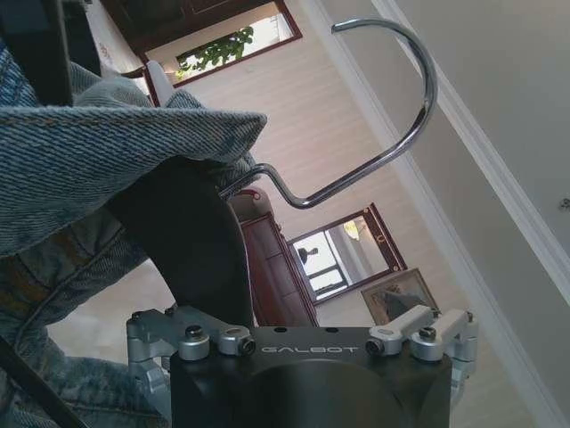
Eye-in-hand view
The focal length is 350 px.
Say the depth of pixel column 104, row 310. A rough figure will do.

Roughly 0.51 m from the viewpoint.

